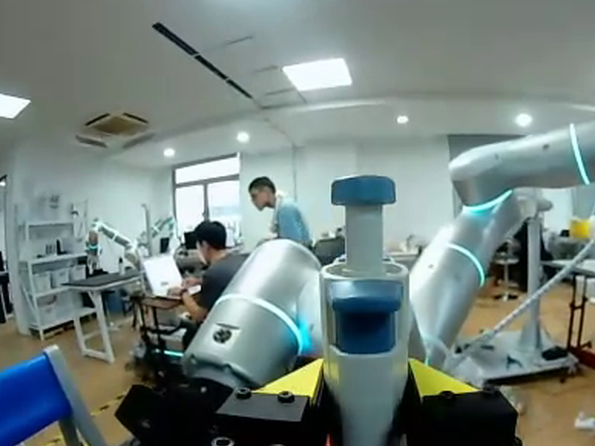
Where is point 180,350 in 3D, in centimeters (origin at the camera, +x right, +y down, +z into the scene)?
(-101.3, 101.6, 243.9)

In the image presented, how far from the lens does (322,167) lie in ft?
17.91

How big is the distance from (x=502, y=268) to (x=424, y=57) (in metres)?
3.13

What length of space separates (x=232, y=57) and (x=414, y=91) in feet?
7.11

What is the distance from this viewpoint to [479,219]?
1.506 feet

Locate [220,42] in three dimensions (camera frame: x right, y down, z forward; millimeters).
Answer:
(-695, -1458, 2318)

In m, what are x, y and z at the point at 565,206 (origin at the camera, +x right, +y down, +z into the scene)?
(4.586, -0.372, 4.259)

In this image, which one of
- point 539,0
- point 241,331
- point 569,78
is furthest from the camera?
point 569,78

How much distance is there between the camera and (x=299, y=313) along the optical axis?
303 mm

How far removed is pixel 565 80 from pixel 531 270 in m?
2.40

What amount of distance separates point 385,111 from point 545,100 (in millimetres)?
2156

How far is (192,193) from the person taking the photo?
6.19m

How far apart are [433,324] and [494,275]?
4604 mm

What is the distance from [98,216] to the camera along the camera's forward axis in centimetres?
464.0

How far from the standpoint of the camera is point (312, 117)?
4.18 metres

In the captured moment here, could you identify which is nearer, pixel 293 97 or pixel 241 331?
pixel 241 331

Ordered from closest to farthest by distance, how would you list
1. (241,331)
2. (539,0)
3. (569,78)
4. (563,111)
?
(241,331), (539,0), (569,78), (563,111)

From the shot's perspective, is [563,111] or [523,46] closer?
[523,46]

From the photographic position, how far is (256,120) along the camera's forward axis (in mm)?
4147

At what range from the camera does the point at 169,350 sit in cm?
247.8

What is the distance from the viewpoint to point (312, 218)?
17.980 ft

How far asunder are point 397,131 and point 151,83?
146.68 inches

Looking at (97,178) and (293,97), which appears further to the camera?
(97,178)
